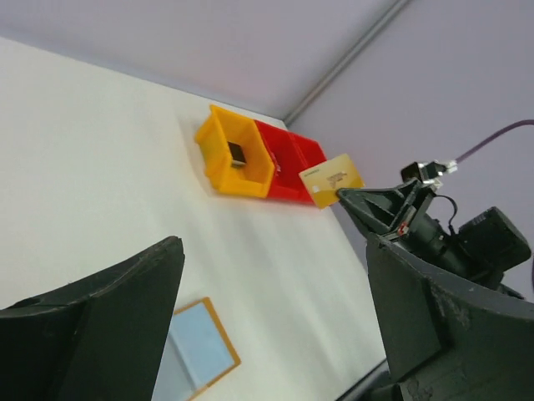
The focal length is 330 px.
In the approach direction, what's the distance between the fingertips and the card at (336,173) (cm)? Round it. Just the number. Answer: 23
What's the left-right separation from the fingertips to the card at (336,173) (cm)? Round it. Just the number. Positive means right. Answer: 8
